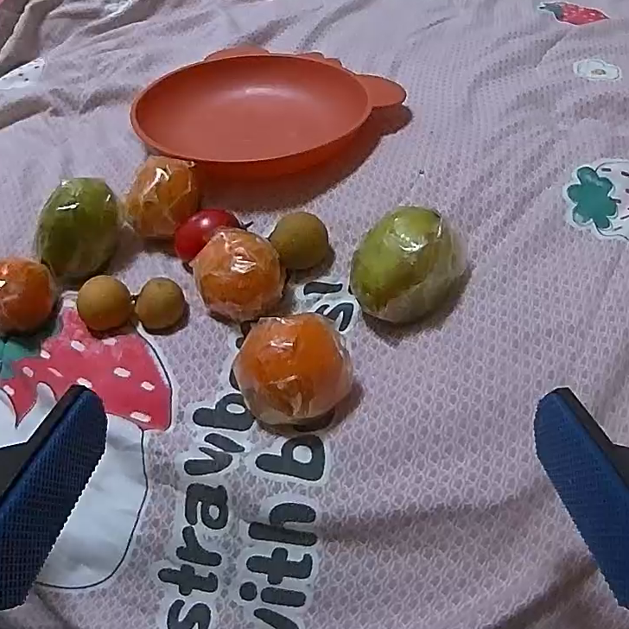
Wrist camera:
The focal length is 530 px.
**If the image were rotated by four quarter turns, would the greenish fruit at (410,259) sit on the left or right?**
right

**After mirroring the image top-to-bottom, is the greenish fruit at (410,259) on the right or left side?**
right

